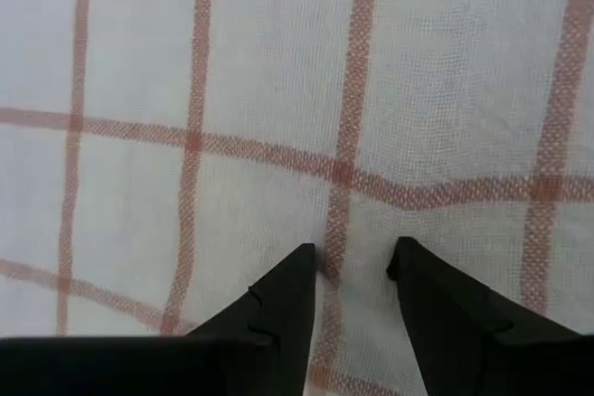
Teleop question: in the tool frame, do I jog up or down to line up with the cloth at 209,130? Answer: Up.
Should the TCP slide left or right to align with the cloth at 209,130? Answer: Left.
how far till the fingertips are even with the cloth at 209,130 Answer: Roughly 1.7 cm.
